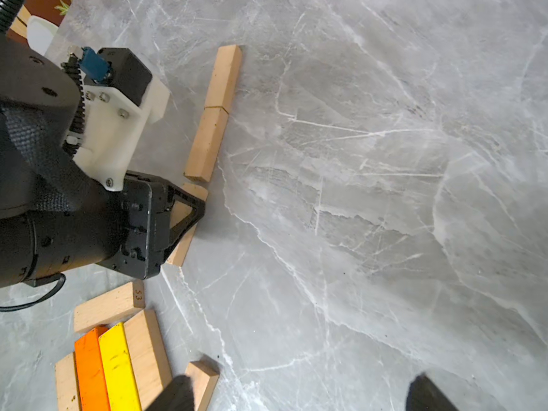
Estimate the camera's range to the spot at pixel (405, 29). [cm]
It's about 30.5 cm away.
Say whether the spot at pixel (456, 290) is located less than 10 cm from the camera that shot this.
Nope
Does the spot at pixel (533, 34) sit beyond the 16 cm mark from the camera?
Yep
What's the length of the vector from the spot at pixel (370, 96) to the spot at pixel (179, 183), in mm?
I get 213 mm.
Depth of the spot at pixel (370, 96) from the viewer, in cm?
It's about 29.8 cm away.
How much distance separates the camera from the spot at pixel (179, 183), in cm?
The camera is 36.1 cm from the spot at pixel (179, 183).
